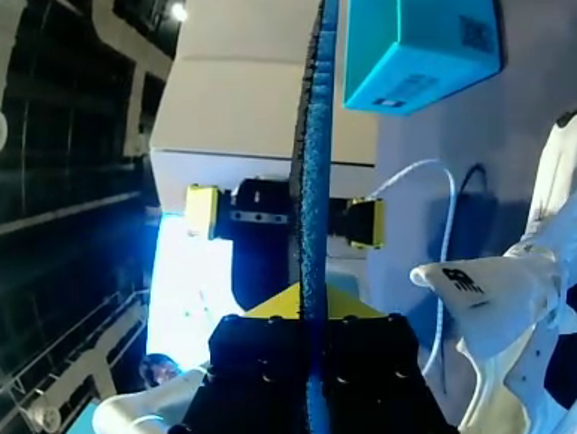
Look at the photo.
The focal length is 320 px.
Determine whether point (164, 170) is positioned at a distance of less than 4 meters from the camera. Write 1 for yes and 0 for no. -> 1
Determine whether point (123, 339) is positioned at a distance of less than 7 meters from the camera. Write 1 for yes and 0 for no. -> 1
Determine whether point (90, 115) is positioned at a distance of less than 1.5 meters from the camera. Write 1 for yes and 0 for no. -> 0
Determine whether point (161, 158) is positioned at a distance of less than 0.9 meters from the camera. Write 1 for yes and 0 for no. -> 0
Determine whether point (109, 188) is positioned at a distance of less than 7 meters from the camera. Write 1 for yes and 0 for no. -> 1
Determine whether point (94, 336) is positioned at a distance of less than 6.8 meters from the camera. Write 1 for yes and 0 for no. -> 1
